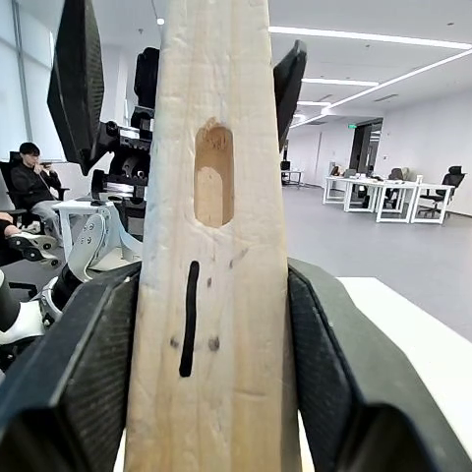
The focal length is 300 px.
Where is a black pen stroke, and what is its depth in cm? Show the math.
Location: (187, 320)
Edge pixels: (185, 377), (195, 260)
Size in the image = sqrt((195 - 185)^2 + (377 - 260)^2) = 117 px
Real size: about 2.9 cm
Distance = focal length * real size / size in the image = 300 * 2.9 / 117 = 7.4 cm
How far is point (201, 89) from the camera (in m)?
0.094
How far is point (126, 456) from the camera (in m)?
0.069
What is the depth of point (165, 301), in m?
0.076
